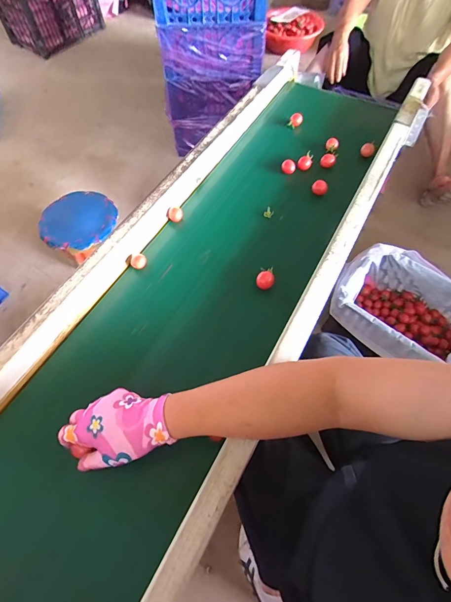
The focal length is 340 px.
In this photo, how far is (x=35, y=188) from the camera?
1487mm

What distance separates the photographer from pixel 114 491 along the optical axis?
51.1 centimetres

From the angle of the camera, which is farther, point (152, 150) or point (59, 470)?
point (152, 150)

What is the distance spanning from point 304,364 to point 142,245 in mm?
369

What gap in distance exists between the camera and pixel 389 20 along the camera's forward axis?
1.278 m

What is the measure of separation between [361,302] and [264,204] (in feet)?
1.819

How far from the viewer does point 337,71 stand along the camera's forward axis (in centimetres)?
128.4

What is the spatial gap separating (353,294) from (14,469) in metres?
0.828

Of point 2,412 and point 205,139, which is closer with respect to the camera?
point 2,412

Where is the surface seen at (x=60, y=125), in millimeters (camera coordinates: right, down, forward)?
(-830, -880, 1686)

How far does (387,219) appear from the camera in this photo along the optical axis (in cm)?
132.4

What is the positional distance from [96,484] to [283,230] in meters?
0.542

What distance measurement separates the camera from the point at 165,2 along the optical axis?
1.079 meters

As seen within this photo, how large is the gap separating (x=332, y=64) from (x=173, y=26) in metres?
0.586

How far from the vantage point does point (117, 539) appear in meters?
0.485

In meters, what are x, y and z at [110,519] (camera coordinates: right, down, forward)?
(-0.169, 0.322, 0.495)

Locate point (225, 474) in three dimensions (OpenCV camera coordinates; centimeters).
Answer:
(0.0, 20.0, 38.6)

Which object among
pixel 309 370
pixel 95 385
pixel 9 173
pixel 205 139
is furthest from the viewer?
pixel 9 173

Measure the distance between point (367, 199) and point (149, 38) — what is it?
7.919ft

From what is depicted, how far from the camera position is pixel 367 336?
3.021 feet

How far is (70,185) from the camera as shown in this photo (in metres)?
1.487

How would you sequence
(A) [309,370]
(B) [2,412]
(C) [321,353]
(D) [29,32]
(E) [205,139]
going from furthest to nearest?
(D) [29,32] → (E) [205,139] → (C) [321,353] → (B) [2,412] → (A) [309,370]

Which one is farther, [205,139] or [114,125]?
[114,125]
